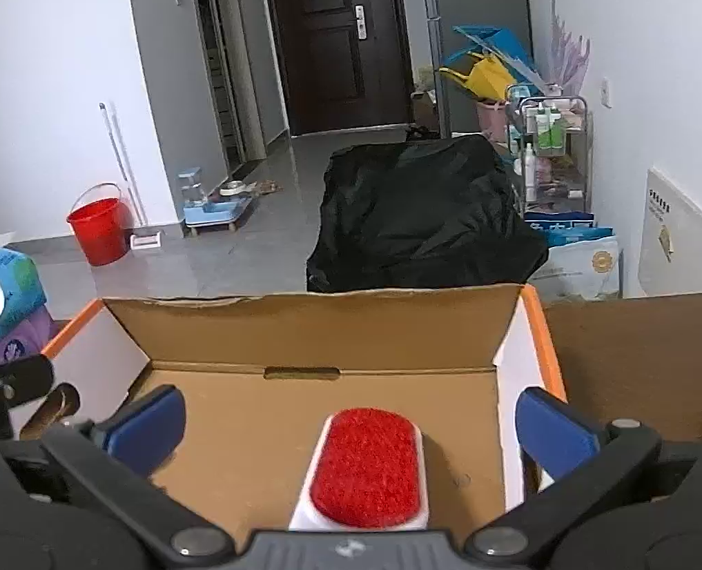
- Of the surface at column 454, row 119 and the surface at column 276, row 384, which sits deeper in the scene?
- The surface at column 454, row 119
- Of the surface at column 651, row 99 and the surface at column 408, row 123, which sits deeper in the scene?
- The surface at column 408, row 123
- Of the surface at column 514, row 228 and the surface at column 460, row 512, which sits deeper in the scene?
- The surface at column 514, row 228
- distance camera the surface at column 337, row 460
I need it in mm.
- Roughly 226 mm
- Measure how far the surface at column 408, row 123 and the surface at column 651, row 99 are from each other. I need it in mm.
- Roughly 3433 mm
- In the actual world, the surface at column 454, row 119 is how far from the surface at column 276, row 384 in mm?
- Roughly 2541 mm
